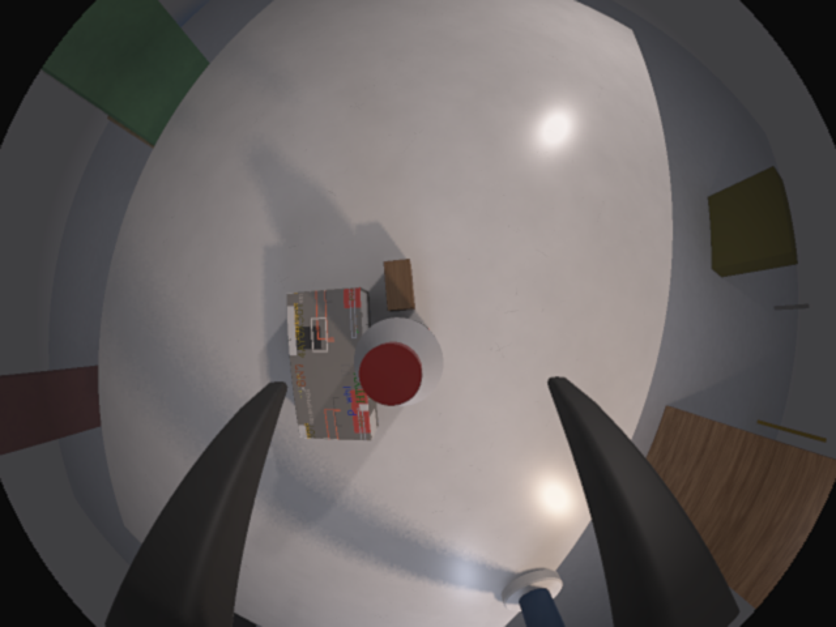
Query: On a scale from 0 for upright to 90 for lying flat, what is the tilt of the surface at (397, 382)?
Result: approximately 90°
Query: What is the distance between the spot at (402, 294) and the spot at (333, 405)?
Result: approximately 111 mm
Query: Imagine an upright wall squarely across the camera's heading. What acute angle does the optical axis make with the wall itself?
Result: approximately 2°
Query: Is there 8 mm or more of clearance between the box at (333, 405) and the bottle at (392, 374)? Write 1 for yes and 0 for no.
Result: 0
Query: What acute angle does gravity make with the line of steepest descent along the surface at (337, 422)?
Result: approximately 90°
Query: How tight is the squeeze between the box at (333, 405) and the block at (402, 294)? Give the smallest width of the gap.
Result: approximately 20 mm
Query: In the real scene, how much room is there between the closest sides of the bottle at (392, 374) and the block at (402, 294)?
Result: approximately 8 mm
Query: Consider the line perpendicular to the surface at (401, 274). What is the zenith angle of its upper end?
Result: approximately 0°
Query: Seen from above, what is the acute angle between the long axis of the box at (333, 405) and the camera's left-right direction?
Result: approximately 87°
